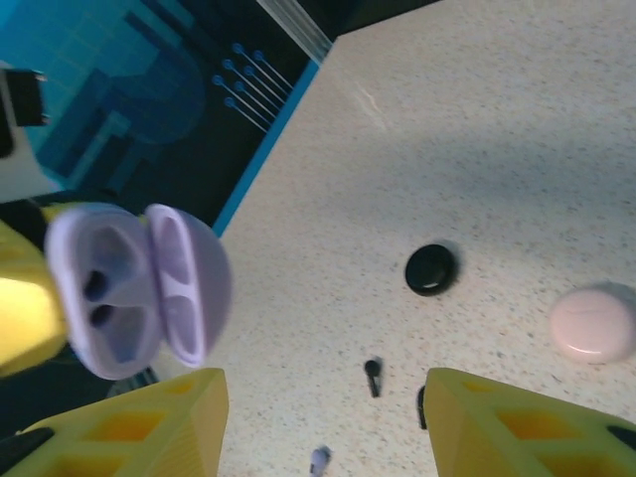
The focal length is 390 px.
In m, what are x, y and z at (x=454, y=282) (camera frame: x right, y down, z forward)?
(0.119, 0.035, 0.343)

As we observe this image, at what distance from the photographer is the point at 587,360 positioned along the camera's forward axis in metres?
0.240

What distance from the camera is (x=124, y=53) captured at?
627 mm

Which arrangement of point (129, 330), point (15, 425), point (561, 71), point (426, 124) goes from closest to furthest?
point (129, 330) → point (561, 71) → point (426, 124) → point (15, 425)

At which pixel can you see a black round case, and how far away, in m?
(430, 269), 0.344 m

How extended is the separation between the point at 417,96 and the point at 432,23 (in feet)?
0.474

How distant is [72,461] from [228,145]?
0.747 m

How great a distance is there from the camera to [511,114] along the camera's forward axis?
0.386 metres

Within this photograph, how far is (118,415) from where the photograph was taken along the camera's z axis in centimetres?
7.1

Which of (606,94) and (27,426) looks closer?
(606,94)

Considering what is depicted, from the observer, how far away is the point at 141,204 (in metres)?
0.688

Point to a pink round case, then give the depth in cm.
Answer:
(593, 323), 24.1 cm

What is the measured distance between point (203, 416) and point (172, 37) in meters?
0.739

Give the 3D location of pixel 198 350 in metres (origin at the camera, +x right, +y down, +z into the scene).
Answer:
(-0.034, 0.030, 0.108)

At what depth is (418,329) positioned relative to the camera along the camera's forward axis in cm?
34.5

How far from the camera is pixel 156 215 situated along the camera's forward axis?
0.347ft

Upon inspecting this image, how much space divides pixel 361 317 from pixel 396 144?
0.226 metres

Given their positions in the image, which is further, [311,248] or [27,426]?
[27,426]

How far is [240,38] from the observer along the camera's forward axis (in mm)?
730
